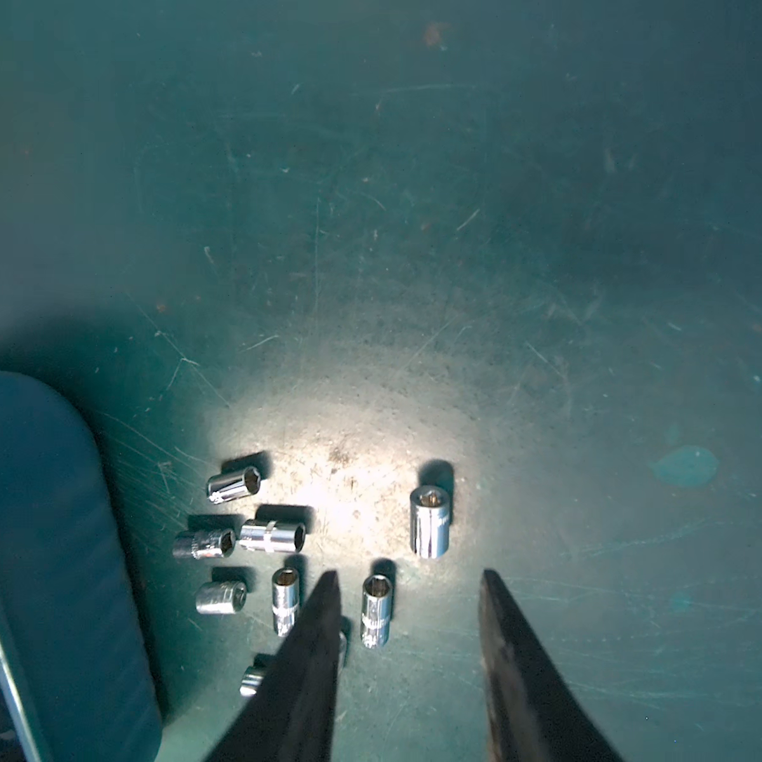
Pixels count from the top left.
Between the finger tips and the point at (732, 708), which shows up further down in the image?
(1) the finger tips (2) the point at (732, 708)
(2) the point at (732, 708)
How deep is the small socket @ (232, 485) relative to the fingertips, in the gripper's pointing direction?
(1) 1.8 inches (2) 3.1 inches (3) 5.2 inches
(2) 3.1 inches
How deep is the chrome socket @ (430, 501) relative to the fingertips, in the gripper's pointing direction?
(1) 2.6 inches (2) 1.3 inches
(1) 2.6 inches
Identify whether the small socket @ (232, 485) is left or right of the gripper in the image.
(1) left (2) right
(1) left
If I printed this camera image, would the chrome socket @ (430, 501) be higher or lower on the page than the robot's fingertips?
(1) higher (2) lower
(1) higher
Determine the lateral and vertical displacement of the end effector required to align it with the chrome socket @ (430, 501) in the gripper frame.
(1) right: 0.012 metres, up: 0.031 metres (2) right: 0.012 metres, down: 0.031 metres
(2) right: 0.012 metres, down: 0.031 metres
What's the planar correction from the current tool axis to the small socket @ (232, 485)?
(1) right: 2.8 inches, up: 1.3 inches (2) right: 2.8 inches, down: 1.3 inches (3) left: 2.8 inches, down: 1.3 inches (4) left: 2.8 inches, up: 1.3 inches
(3) left: 2.8 inches, down: 1.3 inches
